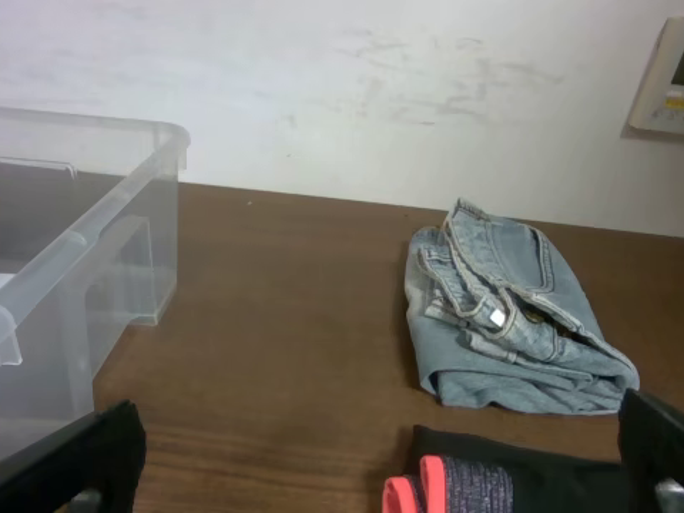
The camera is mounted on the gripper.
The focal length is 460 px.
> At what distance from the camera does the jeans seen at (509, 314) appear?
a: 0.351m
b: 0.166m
a
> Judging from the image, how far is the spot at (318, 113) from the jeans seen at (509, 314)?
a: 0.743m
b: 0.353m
b
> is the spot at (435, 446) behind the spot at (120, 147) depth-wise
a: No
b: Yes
a
